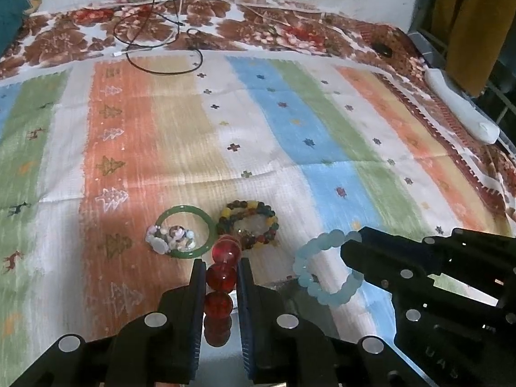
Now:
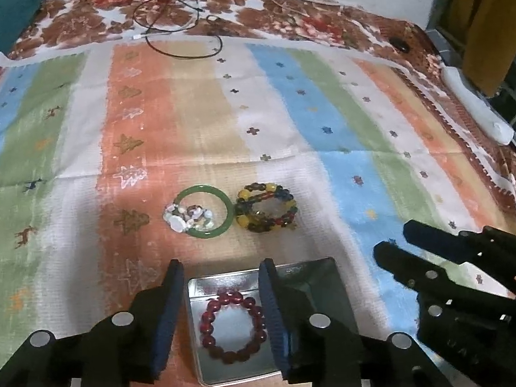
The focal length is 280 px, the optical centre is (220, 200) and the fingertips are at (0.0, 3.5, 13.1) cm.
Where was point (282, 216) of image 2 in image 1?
[264, 233]
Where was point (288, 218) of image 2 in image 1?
[270, 234]
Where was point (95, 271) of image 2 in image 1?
[81, 295]
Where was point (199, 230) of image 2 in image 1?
[182, 251]
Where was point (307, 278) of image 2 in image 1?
[290, 295]
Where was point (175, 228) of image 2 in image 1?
[157, 250]
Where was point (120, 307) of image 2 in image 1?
[107, 330]
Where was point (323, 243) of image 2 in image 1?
[306, 259]
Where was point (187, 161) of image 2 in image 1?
[168, 181]
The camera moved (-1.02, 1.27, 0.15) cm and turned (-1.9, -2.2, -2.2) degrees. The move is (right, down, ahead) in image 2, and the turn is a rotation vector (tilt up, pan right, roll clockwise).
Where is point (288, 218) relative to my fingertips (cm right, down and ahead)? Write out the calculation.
Match in image 1: (270, 234)
Lens distortion: small
Corrected for the turn = (270, 234) rotated by (1.9, 2.2, 2.2) degrees = (280, 227)
Parallax in y = 227 - 218 = 9 px, too small to triangulate
Depth ≈ 33.8 cm
Right of the camera ≈ 8.4 cm
Down from the camera ≈ 2.2 cm
From the fingertips = (right, down, depth) - fingertips = (8.4, 2.2, 33.8) - (0.0, 3.5, 13.1) = (8.4, -1.3, 20.7) cm
Between the fingers? no
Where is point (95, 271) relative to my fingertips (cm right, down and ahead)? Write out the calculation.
Match in image 1: (81, 295)
Lens distortion: too large to triangulate
Depth ≈ 26.8 cm
Right of the camera ≈ -13.2 cm
Down from the camera ≈ 7.5 cm
From the fingertips = (right, down, depth) - fingertips = (-13.2, 7.5, 26.8) - (0.0, 3.5, 13.1) = (-13.2, 4.0, 13.7) cm
Between the fingers? no
